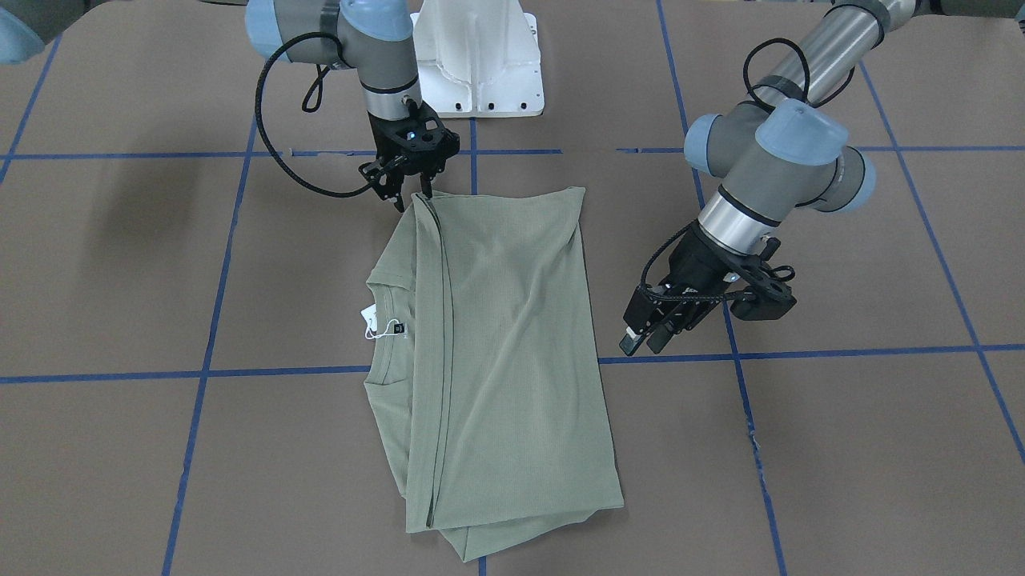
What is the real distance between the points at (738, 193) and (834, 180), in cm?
9.9
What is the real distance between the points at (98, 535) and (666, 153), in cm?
104.3
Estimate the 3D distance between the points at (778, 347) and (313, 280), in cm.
74.3
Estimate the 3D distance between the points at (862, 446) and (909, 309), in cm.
26.0
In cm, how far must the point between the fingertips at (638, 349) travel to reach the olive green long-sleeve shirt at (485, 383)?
23.2
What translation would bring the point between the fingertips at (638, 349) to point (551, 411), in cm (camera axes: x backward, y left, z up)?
-8.6, 10.7, -9.9
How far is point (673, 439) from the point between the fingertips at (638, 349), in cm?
18.3
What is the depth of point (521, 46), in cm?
103.0
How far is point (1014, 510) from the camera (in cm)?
78.1
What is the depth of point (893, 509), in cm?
77.4
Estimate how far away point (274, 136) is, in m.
1.002
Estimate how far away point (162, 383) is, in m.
0.805
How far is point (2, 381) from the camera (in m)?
0.789
